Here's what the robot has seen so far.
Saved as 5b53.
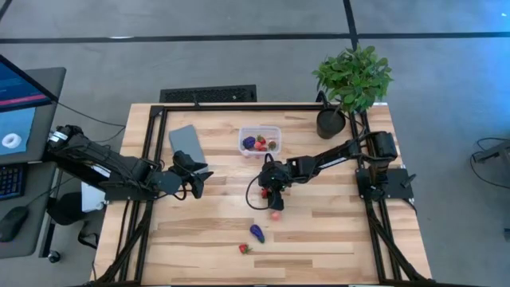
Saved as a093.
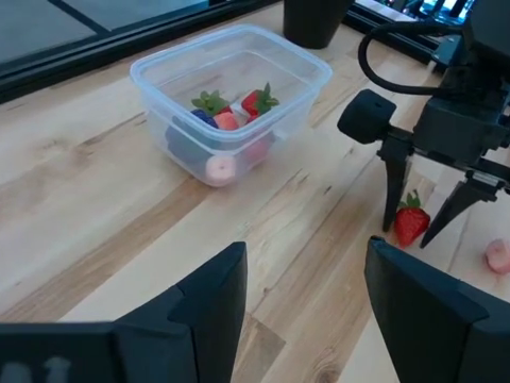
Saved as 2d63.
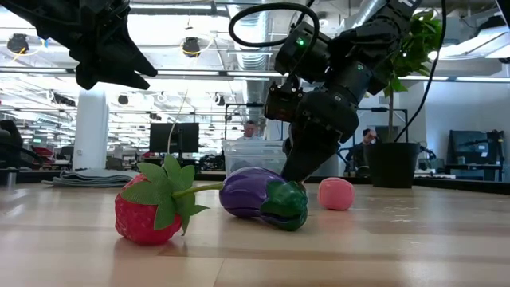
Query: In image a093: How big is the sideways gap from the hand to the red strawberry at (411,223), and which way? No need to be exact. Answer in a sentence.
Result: Compared with the fingertips, the red strawberry at (411,223) sits off to the side by 117 millimeters right.
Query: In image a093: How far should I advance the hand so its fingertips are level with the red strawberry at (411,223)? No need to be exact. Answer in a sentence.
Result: The forward offset of the red strawberry at (411,223) from the gripper's fingertips along the gripper's axis is 192 millimeters.
